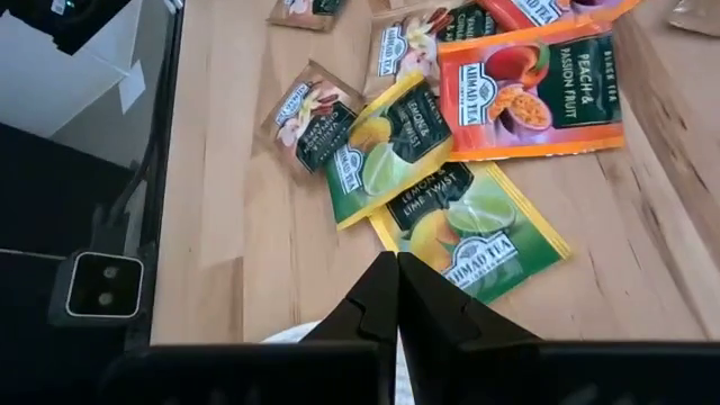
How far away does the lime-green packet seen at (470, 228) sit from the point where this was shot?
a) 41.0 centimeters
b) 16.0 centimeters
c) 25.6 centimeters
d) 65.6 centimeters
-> b
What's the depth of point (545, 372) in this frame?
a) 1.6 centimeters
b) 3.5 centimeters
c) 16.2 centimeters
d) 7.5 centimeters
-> b
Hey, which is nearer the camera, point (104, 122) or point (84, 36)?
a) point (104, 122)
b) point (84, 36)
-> b
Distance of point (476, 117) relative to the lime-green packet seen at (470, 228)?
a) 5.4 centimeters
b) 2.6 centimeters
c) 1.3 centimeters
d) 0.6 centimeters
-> a
